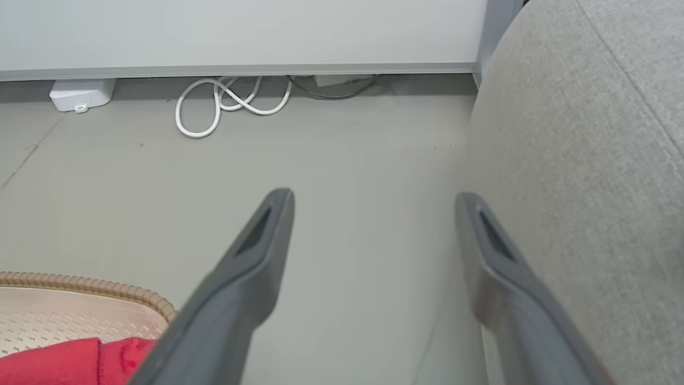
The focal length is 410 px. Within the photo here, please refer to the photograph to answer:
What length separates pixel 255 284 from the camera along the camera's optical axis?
0.083m

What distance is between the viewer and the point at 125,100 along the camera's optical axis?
2.507 ft

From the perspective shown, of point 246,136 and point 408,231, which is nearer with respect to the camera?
point 408,231

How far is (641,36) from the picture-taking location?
7.89 inches

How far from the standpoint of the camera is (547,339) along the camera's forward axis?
6.3cm

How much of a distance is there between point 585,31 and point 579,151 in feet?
0.285

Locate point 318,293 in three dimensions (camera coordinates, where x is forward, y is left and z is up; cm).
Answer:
(49.3, 2.8, -12.0)

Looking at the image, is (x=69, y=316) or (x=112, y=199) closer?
(x=69, y=316)

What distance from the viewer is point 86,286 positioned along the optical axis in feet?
1.118

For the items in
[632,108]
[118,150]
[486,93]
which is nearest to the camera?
[632,108]

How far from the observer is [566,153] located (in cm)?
20.6

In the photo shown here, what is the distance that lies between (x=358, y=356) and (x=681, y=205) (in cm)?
36.2

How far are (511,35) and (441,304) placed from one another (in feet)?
0.983

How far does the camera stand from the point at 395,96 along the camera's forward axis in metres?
0.729

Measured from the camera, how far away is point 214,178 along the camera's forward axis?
0.626 m

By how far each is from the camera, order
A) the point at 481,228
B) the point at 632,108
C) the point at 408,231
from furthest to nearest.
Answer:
1. the point at 408,231
2. the point at 632,108
3. the point at 481,228

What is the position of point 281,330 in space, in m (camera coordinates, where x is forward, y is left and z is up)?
(0.466, 0.068, -0.153)

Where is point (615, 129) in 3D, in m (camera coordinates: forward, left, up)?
(0.181, -0.130, 0.030)

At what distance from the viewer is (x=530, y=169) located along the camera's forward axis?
0.239m

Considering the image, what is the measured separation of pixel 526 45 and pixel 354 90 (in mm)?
479

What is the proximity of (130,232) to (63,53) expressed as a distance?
0.341 metres

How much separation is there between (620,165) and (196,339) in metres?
0.184

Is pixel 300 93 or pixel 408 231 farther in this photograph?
pixel 300 93
